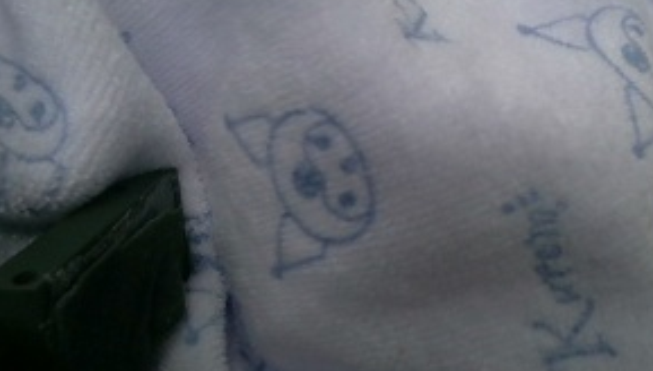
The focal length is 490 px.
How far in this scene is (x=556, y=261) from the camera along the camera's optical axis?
7.0 centimetres

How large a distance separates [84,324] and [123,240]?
13 mm

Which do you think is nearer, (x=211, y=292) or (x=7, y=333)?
(x=7, y=333)

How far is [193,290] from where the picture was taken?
0.089 meters

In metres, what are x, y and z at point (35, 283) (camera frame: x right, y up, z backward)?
(-0.034, -0.012, -0.061)

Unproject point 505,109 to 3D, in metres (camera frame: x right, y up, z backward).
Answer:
(0.025, 0.010, -0.066)

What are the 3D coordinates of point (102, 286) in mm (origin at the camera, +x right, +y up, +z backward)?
(-30, -14, -70)

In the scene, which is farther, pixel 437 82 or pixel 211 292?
pixel 211 292

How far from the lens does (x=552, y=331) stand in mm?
73

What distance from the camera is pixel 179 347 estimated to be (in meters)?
0.086

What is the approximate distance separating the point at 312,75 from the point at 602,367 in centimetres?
6.2

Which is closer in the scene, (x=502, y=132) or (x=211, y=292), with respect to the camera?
(x=502, y=132)

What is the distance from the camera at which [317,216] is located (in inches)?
2.97

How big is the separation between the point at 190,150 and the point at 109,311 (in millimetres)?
30

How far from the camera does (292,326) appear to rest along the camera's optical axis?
0.264 ft

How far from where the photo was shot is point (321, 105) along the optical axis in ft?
0.235

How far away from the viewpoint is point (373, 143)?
0.070m

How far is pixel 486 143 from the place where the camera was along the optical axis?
66mm

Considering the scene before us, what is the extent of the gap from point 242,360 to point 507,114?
62 millimetres

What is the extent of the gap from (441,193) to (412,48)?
2.1 cm
